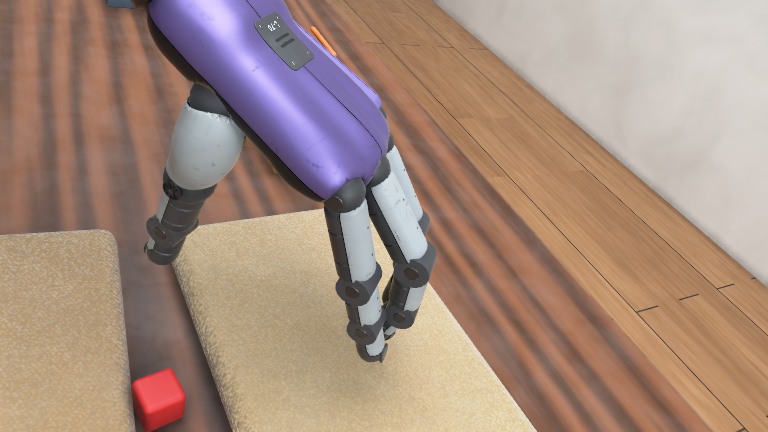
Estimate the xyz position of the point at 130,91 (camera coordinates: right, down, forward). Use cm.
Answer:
(-37.1, -18.2, 83.3)

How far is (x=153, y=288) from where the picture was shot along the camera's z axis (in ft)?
1.89

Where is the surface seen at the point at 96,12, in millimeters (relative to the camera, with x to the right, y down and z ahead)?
(-501, -354, 991)

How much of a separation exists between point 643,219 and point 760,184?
0.48 metres

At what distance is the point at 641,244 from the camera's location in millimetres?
2450

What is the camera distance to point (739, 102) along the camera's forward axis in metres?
2.48

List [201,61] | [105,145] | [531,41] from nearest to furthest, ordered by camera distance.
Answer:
[201,61] → [105,145] → [531,41]

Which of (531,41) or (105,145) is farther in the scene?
(531,41)

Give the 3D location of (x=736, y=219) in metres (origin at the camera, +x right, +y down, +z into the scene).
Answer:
(1.574, 0.016, 2.539)

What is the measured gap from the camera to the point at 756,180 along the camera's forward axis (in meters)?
2.45

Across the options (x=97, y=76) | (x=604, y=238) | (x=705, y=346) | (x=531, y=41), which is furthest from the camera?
(x=531, y=41)

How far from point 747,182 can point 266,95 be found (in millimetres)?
2702

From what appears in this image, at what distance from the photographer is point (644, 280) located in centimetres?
225.2

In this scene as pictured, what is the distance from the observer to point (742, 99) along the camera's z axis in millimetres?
2466

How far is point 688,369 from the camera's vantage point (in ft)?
6.31

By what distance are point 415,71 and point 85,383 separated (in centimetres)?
294.8

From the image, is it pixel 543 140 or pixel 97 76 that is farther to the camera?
pixel 543 140

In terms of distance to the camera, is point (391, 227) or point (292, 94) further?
point (391, 227)

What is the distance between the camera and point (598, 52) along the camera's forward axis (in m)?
3.07

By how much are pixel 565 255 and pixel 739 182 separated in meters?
0.95

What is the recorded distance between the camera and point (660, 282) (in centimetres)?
227.1

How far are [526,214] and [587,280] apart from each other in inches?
15.14

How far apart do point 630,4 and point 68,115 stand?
286.1 cm
